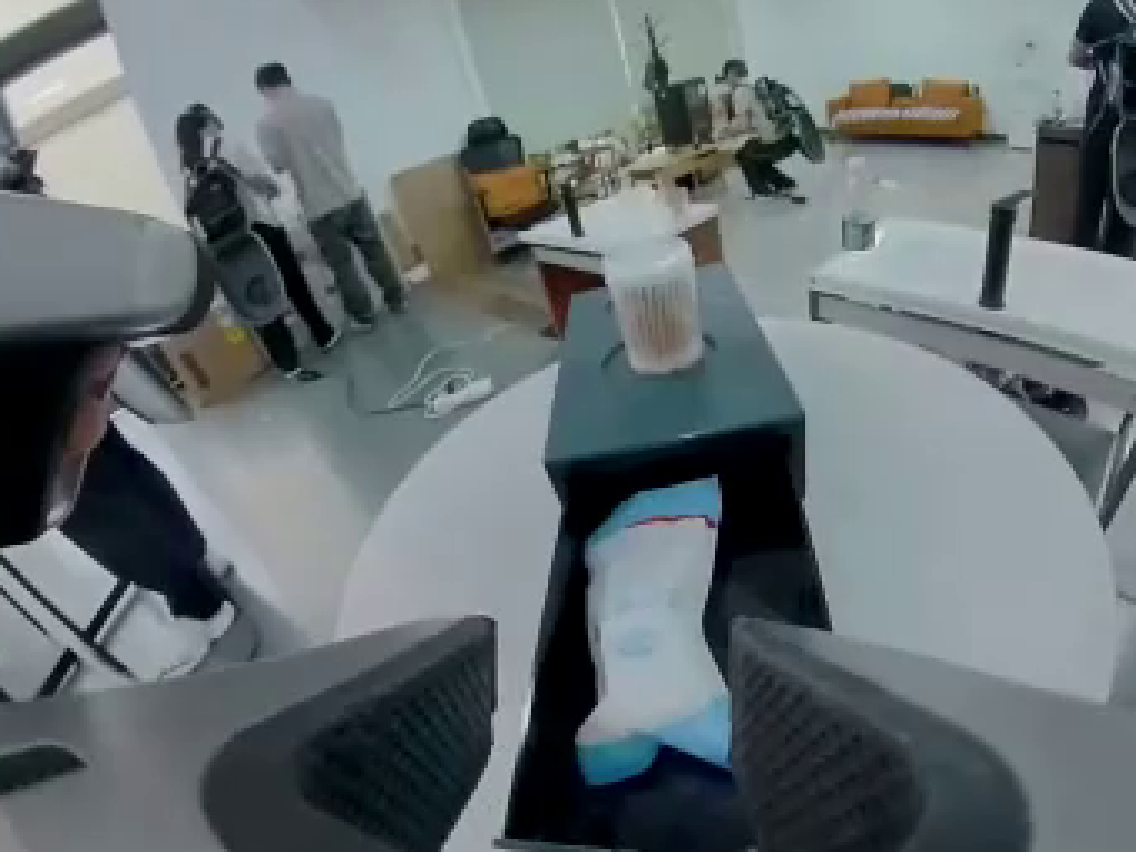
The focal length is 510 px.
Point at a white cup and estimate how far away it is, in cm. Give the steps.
Location: (649, 305)
Endpoints: (616, 315), (697, 295)
Apparent size = sqrt((697 - 616)^2 + (315 - 295)^2) = 83 px
Actual size ≈ 5.3 cm
Distance = focal length * actual size / apparent size = 510 * 5.3 / 83 = 32.6 cm
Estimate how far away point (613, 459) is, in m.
0.29
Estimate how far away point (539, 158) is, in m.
4.64
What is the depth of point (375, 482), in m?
1.85
